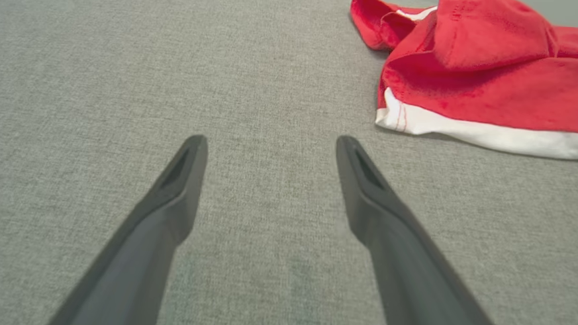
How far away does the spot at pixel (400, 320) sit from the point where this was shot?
0.071 m
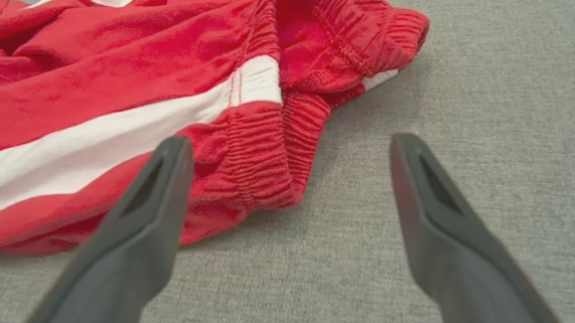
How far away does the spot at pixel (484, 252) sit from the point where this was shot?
0.080 m
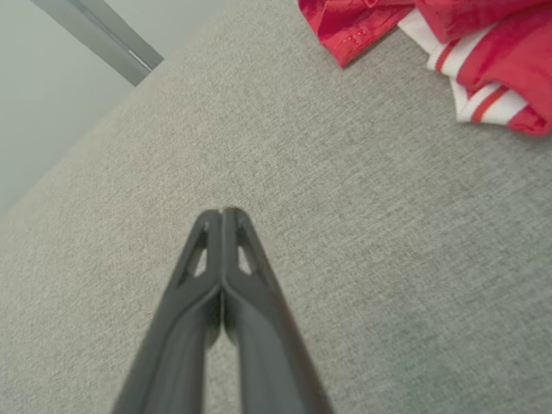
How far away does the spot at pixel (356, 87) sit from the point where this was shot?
0.205 m
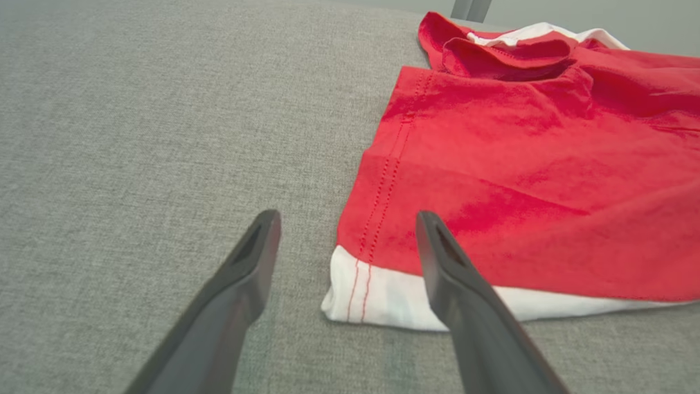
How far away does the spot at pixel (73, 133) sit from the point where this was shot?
0.155 m
